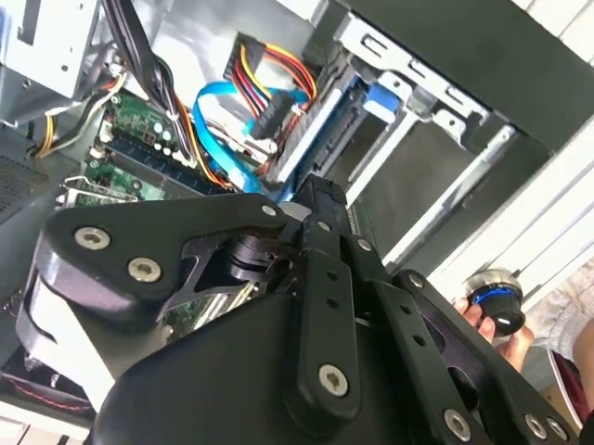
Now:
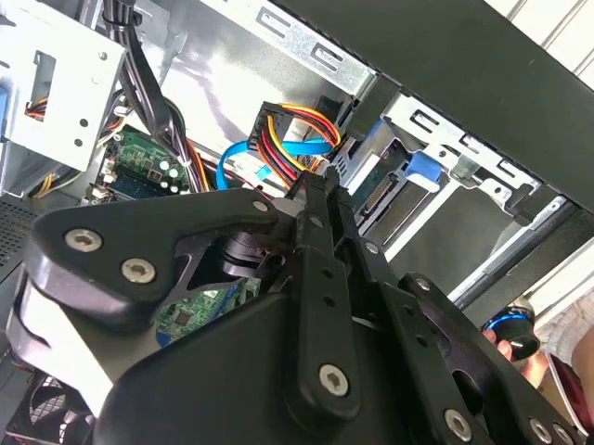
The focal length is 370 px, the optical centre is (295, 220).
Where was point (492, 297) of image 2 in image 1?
[450, 230]
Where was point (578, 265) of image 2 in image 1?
[566, 243]
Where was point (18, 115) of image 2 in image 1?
[10, 39]
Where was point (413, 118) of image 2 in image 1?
[363, 41]
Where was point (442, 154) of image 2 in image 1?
[396, 84]
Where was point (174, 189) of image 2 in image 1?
[167, 151]
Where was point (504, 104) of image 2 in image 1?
[445, 26]
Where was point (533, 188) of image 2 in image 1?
[482, 117]
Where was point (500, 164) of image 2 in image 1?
[448, 90]
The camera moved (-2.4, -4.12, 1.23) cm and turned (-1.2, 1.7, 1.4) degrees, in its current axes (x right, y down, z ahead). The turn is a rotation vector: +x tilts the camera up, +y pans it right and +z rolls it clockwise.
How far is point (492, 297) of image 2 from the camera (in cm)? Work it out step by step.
Same point in image 1: (450, 230)
Lens distortion: small
Without the rotation = (450, 230) rotated by (1.2, -1.7, -1.4) degrees = (437, 219)
Parallax in y = 219 - 297 = -78 px
Pixels from centre = 219 - 220 = -1 px
Depth = (focal length × move down - pixels from centre × move ahead) / parallax = (370 × (-4.12) - (-1) × 1.23) / (-78) = (-1524.4 - (-1.23)) / (-78) = -1523.17 / (-78) = 19.5 cm
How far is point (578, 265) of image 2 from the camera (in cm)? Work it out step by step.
Same point in image 1: (566, 243)
Lens distortion: small
Without the rotation = (566, 243) rotated by (1.2, -1.7, -1.4) degrees = (550, 228)
Parallax in y = 228 - 265 = -37 px
Pixels from centre = 228 - 220 = 8 px
Depth = (focal length × move down - pixels from centre × move ahead) / parallax = (370 × (-4.12) - 8 × 1.23) / (-37) = (-1524.4 - 9.84) / (-37) = -1534.24 / (-37) = 41.5 cm
